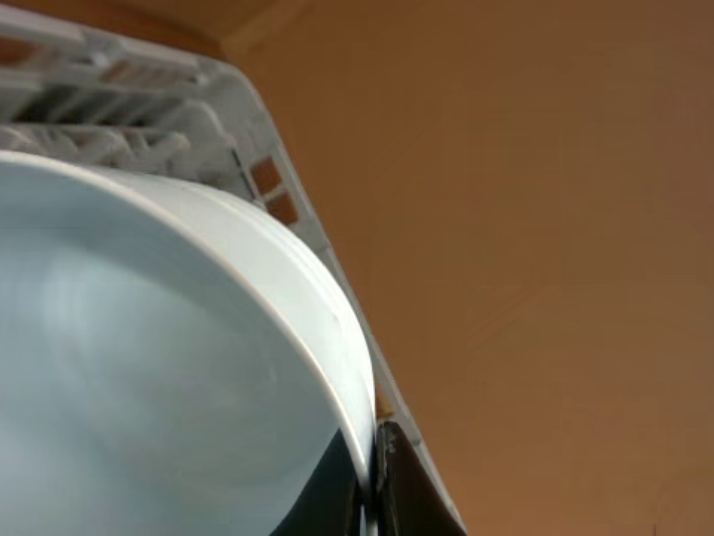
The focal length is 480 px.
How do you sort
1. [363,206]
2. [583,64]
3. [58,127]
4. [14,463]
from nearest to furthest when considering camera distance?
[14,463] < [58,127] < [583,64] < [363,206]

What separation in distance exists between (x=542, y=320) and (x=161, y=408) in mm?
416

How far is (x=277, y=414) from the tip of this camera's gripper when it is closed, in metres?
0.047

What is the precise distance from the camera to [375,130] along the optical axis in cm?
49.4

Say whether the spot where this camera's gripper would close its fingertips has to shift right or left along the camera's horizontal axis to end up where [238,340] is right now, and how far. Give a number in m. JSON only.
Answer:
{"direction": "left", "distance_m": 0.034}

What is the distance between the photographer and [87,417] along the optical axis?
0.139 m

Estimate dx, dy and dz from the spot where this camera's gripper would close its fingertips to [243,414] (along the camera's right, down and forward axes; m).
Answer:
(-0.035, 0.008, 0.046)

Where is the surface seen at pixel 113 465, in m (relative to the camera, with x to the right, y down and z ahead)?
(-0.070, 0.057, 0.140)

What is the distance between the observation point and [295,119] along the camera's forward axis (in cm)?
52.0

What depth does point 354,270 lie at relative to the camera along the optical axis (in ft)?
1.744

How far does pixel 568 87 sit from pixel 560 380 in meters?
0.285

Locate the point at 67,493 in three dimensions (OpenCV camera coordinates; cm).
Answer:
(-8.0, 6.2, 13.4)

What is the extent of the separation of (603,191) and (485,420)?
0.869 ft

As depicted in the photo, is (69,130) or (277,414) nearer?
(277,414)

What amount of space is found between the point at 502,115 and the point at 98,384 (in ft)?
1.376

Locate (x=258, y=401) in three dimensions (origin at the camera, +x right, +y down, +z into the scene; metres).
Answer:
(-0.028, 0.038, 0.137)

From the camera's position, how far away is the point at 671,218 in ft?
1.405

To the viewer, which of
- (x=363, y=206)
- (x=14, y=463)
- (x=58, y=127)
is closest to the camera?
(x=14, y=463)

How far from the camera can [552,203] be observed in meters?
0.456

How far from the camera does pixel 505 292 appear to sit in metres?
0.486

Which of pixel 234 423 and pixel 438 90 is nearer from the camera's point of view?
pixel 234 423

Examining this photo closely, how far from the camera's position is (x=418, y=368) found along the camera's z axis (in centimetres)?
53.1

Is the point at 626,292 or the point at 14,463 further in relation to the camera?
the point at 626,292

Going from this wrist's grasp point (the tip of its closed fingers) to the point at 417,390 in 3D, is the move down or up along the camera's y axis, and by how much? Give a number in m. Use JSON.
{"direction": "down", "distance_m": 0.102}

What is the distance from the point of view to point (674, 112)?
0.412 m

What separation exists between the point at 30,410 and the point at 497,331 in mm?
434

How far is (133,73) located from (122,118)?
51mm
